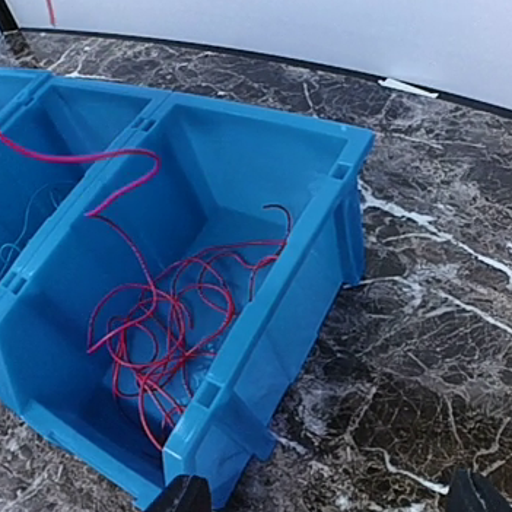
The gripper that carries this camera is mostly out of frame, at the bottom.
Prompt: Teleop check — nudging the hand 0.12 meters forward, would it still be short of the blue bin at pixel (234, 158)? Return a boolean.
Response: True

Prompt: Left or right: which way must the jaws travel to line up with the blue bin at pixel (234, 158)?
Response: Left

